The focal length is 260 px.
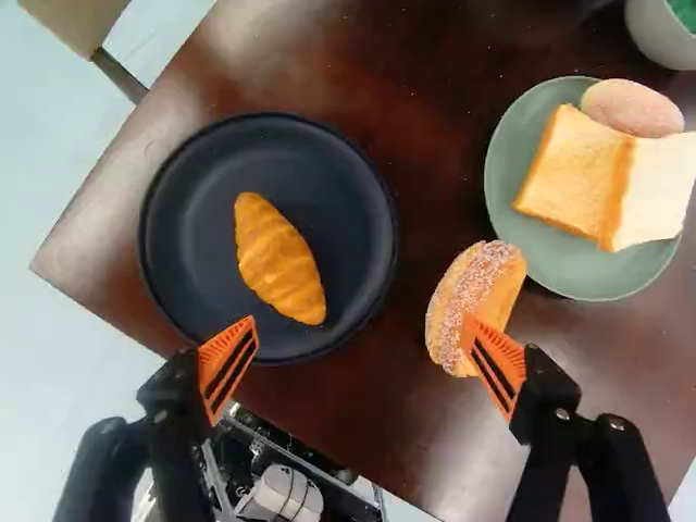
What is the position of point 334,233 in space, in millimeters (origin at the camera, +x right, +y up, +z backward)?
(-25, 42, -279)

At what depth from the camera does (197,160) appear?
0.266 meters

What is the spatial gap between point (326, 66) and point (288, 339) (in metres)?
0.303

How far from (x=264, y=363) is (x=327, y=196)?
184 millimetres

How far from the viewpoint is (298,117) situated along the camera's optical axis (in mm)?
269

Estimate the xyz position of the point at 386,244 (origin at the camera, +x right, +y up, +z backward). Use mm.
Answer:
(30, 30, -274)

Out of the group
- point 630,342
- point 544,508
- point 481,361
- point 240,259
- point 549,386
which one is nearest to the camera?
point 544,508

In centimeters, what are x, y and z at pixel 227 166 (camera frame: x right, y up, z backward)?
(-13.7, 11.2, -27.4)

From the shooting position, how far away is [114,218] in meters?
0.269

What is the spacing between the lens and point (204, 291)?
26.9 centimetres

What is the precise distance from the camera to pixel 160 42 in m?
0.991

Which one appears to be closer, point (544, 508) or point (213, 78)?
point (544, 508)

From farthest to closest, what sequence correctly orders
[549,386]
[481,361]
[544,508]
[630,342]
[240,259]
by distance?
[630,342]
[240,259]
[481,361]
[549,386]
[544,508]

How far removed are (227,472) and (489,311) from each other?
0.725 metres

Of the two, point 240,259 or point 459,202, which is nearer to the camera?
point 240,259

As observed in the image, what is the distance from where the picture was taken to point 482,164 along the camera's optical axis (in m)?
0.297

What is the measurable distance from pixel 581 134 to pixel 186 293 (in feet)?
1.416

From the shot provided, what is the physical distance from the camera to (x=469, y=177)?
0.971 feet

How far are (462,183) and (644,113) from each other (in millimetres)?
173

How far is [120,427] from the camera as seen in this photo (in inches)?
4.10

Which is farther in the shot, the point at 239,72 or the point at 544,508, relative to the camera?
the point at 239,72

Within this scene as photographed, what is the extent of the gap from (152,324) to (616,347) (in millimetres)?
521

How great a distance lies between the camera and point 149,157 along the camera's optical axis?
0.273m
